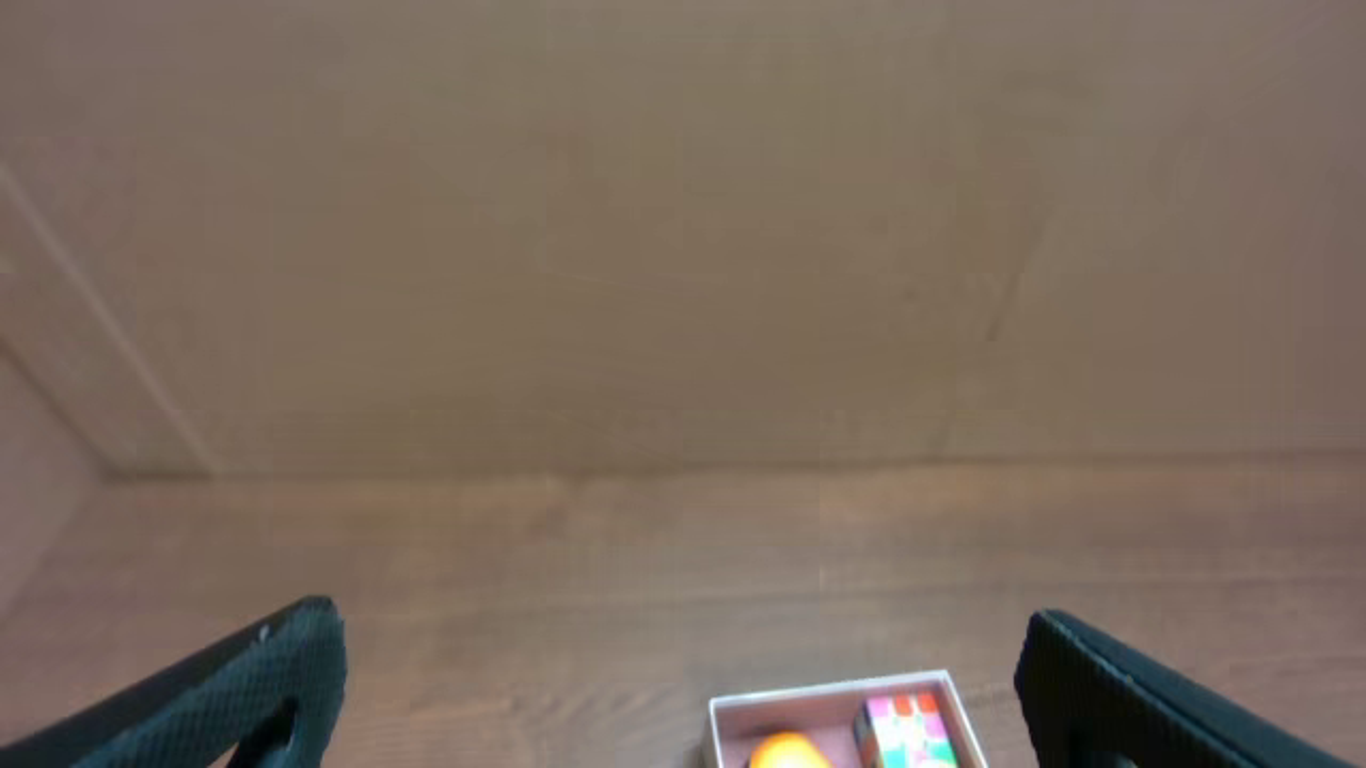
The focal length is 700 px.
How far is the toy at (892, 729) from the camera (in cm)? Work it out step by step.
Real size ≈ 7.0 cm
Edge pixels: (854, 729), (944, 729)
Apparent size = 944 - 854 = 90 px
Depth = focal length × real size / apparent size = 700 × 7.0 / 90 = 54.4 cm
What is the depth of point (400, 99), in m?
0.484
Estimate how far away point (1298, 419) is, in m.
0.816
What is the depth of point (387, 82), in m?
0.474
